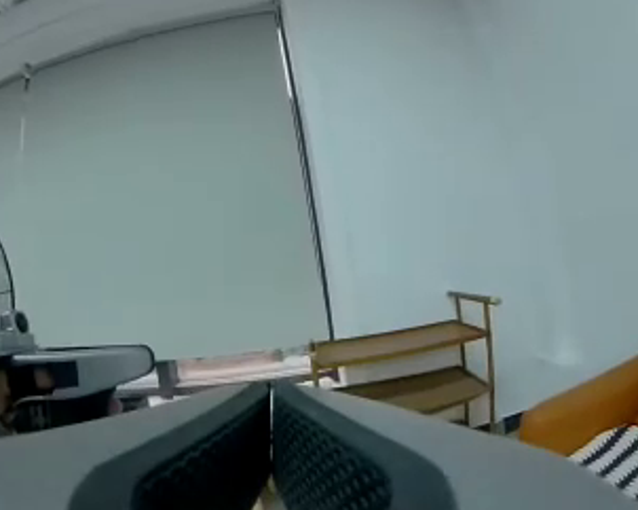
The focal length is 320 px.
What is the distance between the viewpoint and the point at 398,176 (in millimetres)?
1404

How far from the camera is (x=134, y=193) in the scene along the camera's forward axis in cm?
143.4

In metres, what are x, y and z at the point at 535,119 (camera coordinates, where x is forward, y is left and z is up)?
(1.261, -0.992, 0.590)

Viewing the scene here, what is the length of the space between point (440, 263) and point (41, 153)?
219.8 cm

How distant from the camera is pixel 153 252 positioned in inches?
57.03

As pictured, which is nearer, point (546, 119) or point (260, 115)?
point (546, 119)

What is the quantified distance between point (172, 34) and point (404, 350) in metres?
1.94

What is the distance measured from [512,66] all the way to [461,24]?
1.325 ft

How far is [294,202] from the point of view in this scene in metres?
1.53

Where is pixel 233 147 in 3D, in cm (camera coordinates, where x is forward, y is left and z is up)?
(149.0, 41.7, 53.5)

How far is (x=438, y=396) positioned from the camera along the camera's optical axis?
43.17 inches

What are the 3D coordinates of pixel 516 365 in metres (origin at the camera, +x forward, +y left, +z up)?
(1.450, -0.980, -0.542)

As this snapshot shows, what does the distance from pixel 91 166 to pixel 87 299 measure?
71.6 centimetres

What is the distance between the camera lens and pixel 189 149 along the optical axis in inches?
57.62

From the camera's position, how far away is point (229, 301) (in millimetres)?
1491

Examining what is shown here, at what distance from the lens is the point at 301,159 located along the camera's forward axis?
1533mm

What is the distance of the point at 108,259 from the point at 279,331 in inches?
37.38

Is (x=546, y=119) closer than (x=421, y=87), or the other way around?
(x=546, y=119)

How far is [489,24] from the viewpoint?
132.3cm

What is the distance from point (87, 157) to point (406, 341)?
5.848ft
